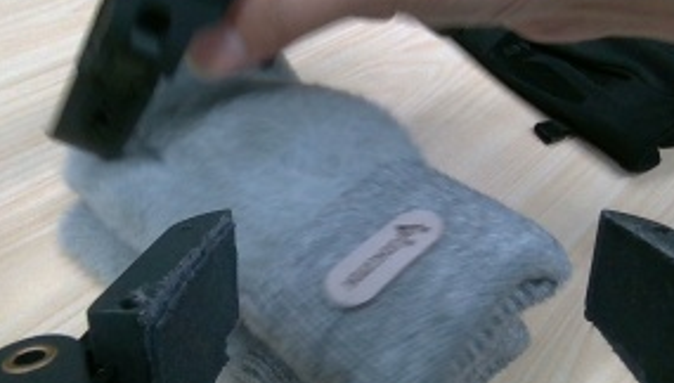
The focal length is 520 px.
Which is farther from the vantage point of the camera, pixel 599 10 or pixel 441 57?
pixel 441 57

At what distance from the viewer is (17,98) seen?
281mm

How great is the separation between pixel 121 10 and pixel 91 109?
1.92 inches

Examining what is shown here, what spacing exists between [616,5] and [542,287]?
80 millimetres

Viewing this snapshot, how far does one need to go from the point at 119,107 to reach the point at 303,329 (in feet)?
0.311

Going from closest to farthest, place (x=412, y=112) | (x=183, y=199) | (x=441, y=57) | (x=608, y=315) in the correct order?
(x=608, y=315) → (x=183, y=199) → (x=412, y=112) → (x=441, y=57)

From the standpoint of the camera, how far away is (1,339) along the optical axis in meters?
0.191

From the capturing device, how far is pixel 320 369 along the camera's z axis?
137mm

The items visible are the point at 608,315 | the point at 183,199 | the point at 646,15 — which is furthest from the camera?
the point at 183,199

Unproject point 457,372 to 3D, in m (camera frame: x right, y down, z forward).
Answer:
(0.033, 0.049, 0.136)

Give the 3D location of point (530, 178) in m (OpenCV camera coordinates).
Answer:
(0.097, -0.006, 0.250)

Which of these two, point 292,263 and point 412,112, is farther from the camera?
point 412,112

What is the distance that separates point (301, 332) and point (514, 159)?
165 mm

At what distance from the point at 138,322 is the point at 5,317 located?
166mm

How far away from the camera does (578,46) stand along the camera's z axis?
30.5 centimetres

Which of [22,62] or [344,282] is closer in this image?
[344,282]

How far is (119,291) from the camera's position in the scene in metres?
0.072

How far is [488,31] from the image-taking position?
31.8 centimetres

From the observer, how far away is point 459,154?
26.0 cm

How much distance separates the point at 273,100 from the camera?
0.188 metres

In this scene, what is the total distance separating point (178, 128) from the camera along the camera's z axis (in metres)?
0.189

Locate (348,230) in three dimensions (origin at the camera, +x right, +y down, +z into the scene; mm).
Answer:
(4, 12, 153)

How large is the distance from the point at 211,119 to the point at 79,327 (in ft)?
0.303
